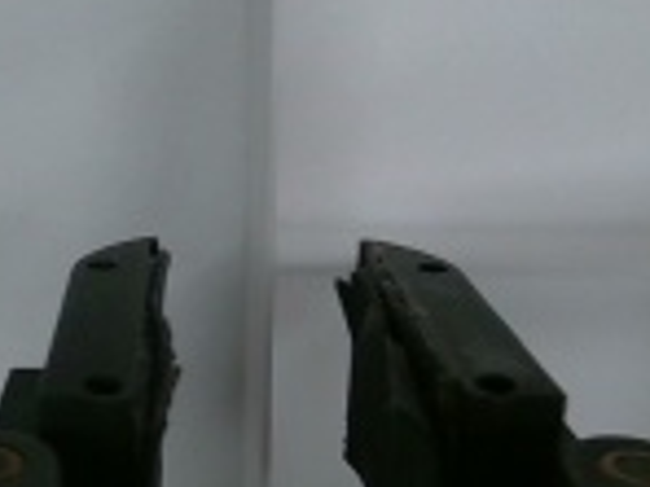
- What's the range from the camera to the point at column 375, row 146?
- It's roughly 13.1 cm from the lens.
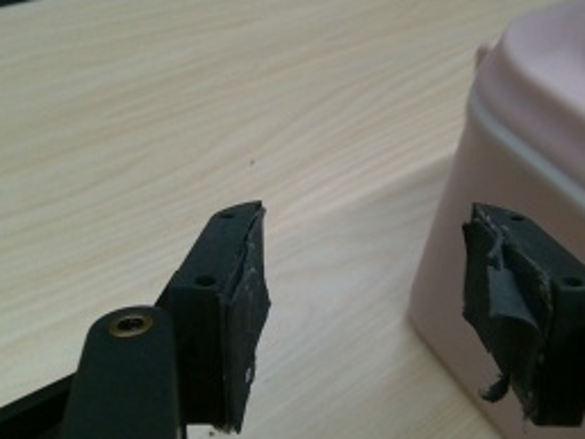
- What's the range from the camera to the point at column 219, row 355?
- It's roughly 7.7 cm from the lens.
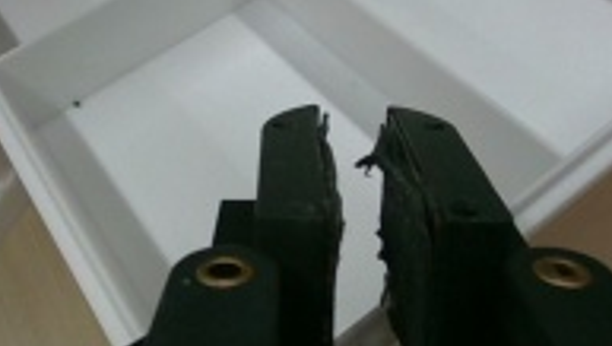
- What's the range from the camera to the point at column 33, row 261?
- It's roughly 27.9 cm from the lens.
